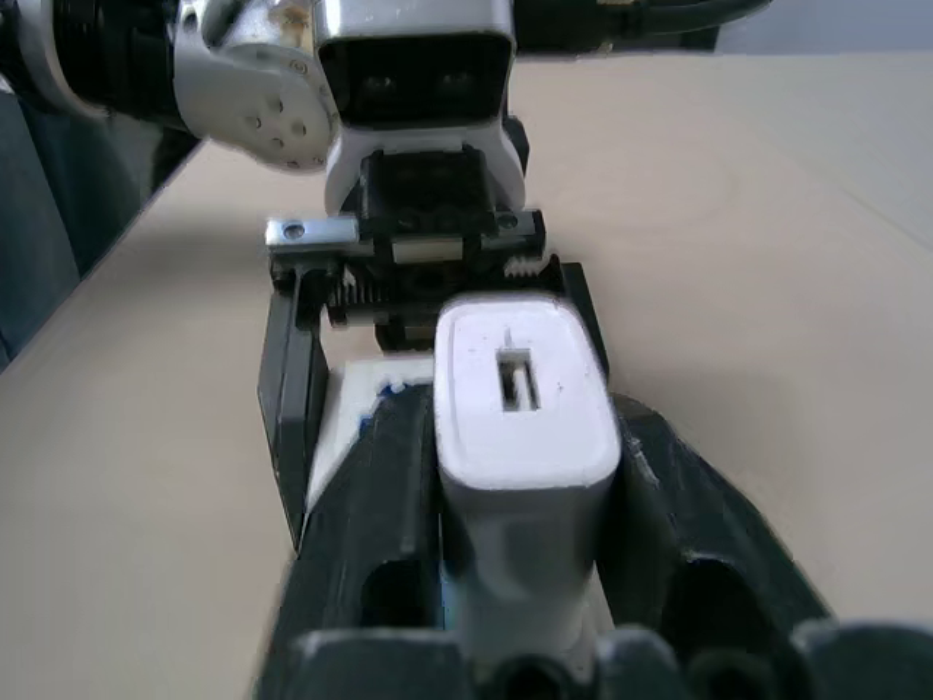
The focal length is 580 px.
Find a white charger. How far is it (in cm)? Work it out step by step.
Location: (529, 445)
Endpoints: (442, 481), (610, 481)
Apparent size = 610 - 442 = 168 px
True size ~ 2.0 cm
Distance from the camera = focal length * true size / apparent size = 580 * 2.0 / 168 = 6.9 cm
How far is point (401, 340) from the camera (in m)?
0.175
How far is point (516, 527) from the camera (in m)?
0.070
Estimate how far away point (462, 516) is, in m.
0.070
